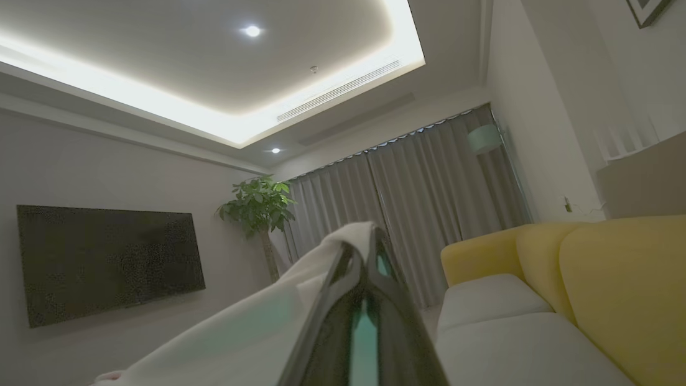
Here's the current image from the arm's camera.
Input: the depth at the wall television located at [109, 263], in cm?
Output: I'd estimate 216 cm.
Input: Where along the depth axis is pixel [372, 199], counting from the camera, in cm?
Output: Around 381 cm.
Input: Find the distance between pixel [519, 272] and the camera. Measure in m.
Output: It's about 2.27 m away.
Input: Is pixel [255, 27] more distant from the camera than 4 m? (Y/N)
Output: N.
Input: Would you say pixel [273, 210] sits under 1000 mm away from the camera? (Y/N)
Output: N.
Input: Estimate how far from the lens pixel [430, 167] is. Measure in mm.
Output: Roughly 3586 mm.
